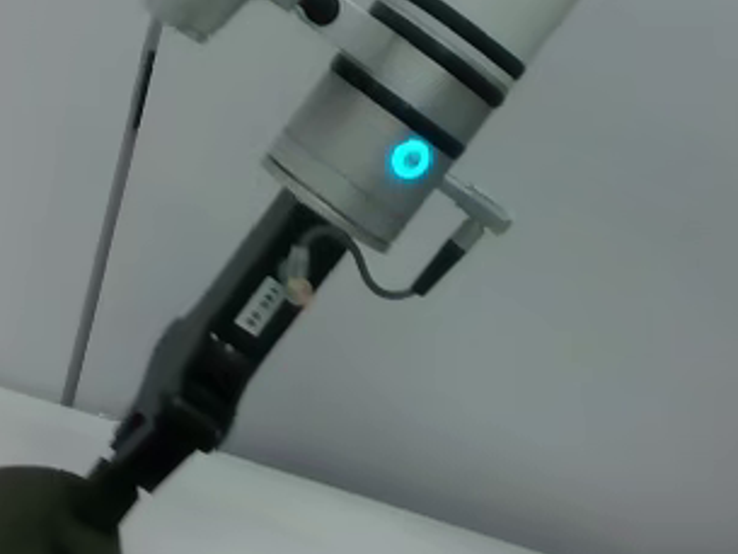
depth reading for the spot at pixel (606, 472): 79.1 centimeters
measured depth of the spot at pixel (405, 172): 45.7 centimeters
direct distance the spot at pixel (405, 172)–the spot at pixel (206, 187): 33.9 centimeters
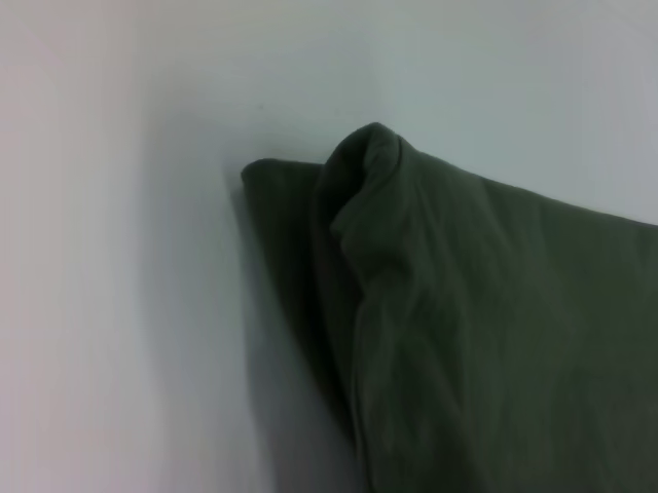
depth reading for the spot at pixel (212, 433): 17.2 centimeters
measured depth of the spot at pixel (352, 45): 26.9 centimeters
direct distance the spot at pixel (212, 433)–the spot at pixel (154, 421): 1.7 centimeters
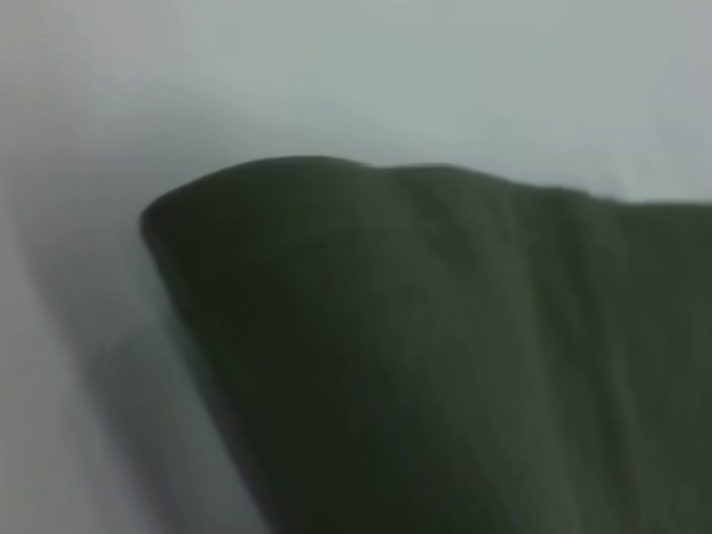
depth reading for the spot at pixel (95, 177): 22.0 centimeters
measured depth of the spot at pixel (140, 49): 24.6 centimeters
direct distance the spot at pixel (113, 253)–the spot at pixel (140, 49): 5.8 centimeters
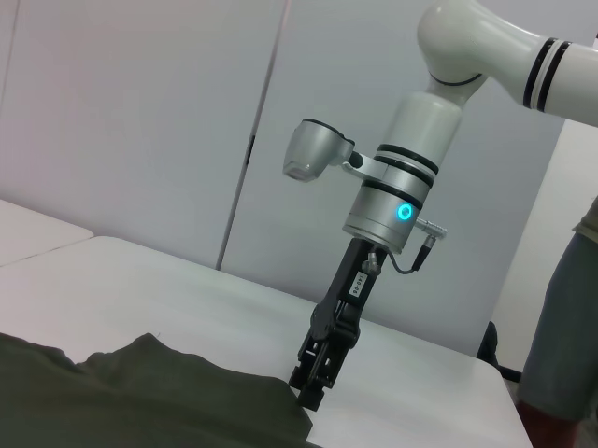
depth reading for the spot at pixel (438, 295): 77.6 centimeters
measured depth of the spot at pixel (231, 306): 69.6 centimeters
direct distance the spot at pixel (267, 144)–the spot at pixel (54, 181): 33.0 centimeters
